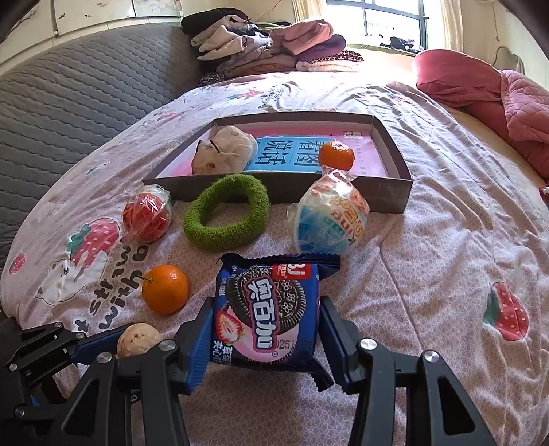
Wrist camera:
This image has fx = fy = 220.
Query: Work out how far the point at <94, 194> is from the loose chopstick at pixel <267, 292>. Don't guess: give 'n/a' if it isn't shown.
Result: n/a
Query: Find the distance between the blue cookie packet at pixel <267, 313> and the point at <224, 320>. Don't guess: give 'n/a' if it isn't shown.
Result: Estimated: 2.1 cm.
